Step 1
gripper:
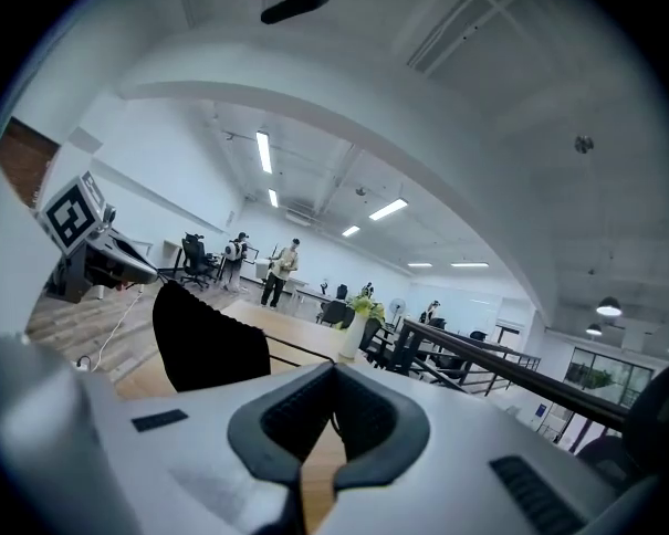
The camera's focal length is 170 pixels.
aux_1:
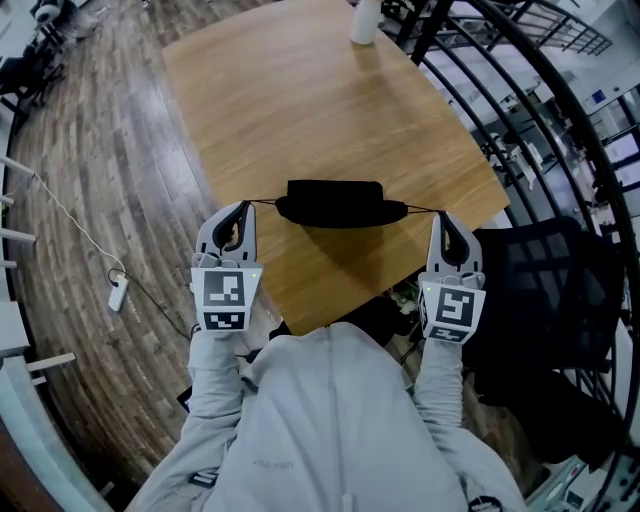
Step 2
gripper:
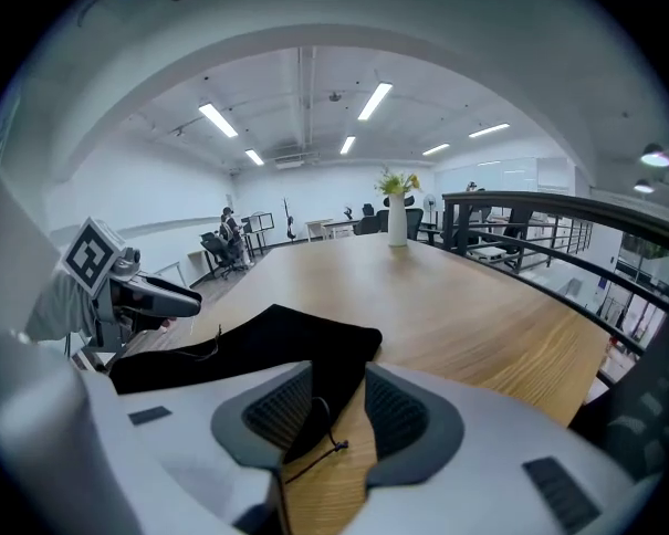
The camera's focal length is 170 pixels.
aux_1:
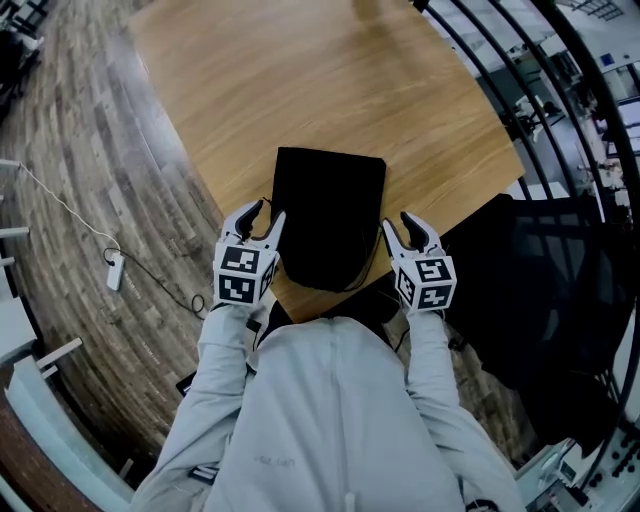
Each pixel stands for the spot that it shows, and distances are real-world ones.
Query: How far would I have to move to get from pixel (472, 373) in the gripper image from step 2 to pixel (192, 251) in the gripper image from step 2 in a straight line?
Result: about 4.44 meters
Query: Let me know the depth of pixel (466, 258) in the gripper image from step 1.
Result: about 4.54 meters
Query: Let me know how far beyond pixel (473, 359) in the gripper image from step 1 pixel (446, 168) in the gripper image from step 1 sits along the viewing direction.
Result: about 0.51 meters
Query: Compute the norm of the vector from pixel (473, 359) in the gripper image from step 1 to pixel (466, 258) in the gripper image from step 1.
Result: about 5.34 meters
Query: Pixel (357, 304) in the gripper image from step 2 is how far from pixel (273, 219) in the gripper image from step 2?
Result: about 5.87 meters
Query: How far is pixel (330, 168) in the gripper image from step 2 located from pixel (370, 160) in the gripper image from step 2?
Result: about 1.51 meters
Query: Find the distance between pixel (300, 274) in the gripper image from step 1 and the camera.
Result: about 5.62 meters
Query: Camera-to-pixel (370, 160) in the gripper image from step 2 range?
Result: about 5.41 meters
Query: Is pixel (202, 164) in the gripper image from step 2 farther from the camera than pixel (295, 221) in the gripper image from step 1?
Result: no
